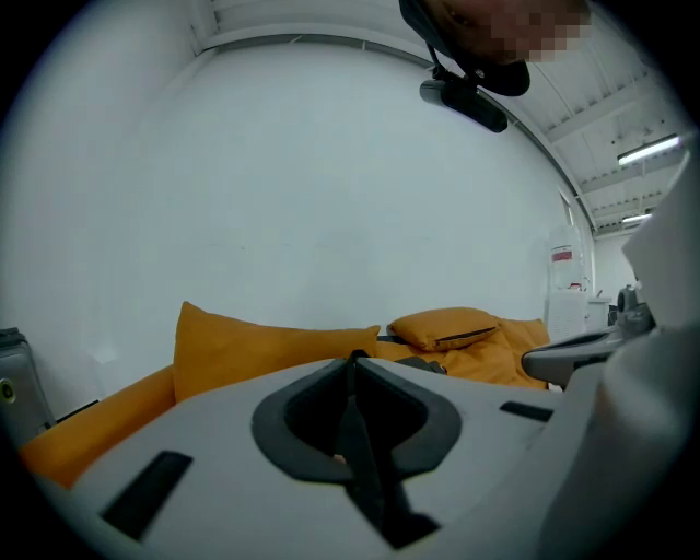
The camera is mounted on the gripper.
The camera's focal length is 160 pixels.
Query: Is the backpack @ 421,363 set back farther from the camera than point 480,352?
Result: no
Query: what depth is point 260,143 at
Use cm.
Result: 49.5 centimetres
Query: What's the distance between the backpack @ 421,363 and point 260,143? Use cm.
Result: 88.7 centimetres
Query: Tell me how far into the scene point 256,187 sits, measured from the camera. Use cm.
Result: 49.0 centimetres
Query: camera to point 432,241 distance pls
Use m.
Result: 0.602 metres
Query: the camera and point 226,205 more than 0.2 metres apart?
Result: yes
